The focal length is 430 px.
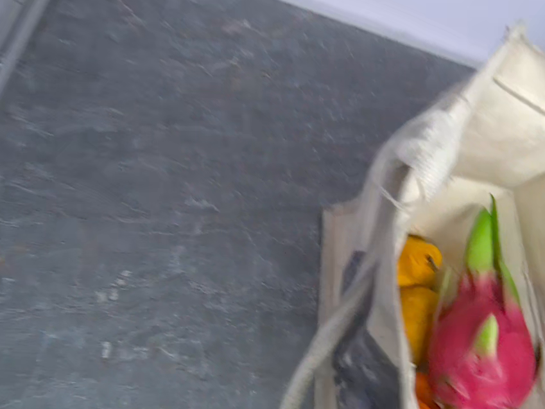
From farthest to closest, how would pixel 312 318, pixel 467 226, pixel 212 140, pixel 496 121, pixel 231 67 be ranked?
pixel 231 67, pixel 212 140, pixel 312 318, pixel 467 226, pixel 496 121

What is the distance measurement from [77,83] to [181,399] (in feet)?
1.124

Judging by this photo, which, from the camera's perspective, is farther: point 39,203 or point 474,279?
point 39,203

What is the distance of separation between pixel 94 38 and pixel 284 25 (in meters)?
0.239

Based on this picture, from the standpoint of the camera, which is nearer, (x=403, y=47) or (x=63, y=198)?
(x=63, y=198)

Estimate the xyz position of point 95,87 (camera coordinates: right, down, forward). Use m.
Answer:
(-0.193, -0.121, 0.527)

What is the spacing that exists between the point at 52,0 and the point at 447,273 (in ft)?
1.776

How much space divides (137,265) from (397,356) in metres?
0.317

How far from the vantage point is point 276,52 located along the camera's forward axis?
0.595 m

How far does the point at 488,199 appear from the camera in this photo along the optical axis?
0.393m

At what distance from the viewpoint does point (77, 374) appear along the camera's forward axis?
1.318 ft

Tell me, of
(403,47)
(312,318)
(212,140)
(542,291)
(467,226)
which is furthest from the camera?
(403,47)

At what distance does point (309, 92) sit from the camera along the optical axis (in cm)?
57.7

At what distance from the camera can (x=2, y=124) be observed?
0.489m

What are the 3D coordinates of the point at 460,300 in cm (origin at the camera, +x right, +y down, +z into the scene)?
(17.0, 8.1, 36.4)

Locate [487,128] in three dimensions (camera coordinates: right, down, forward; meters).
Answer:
(0.152, -0.050, 0.289)

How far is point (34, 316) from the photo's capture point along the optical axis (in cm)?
41.7

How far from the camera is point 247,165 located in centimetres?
51.6

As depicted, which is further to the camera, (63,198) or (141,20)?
(141,20)

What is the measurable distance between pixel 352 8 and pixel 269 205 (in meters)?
0.334

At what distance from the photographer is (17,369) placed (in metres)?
0.397

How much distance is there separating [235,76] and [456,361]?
1.336 ft

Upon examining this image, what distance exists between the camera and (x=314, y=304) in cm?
46.0
